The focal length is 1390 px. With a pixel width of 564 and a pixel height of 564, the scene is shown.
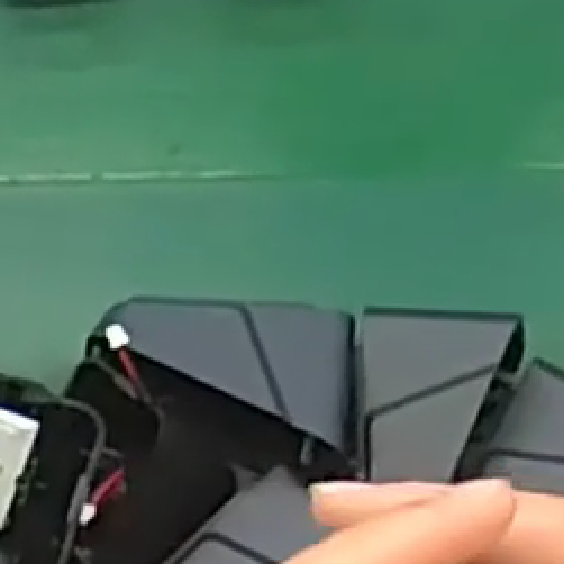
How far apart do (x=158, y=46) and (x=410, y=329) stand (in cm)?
12.8

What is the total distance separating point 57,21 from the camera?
1.383 ft

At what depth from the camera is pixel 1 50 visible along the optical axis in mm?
422

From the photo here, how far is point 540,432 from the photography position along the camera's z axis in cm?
35.1

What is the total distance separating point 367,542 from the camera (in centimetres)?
21.3

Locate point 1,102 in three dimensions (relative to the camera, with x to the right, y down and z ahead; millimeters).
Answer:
(-85, -55, 418)

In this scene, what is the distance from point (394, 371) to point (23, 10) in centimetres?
16.6

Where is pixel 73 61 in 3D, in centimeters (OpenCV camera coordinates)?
(-6.3, -6.7, 41.9)

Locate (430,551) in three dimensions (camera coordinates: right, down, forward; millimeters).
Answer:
(22, 41, 214)

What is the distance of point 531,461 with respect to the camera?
34.9 cm

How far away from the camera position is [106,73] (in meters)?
0.418

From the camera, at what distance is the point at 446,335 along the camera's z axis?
34.8 cm

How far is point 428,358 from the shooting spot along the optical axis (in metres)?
0.348

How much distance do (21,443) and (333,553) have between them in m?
0.139

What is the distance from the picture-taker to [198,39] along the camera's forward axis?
421 mm
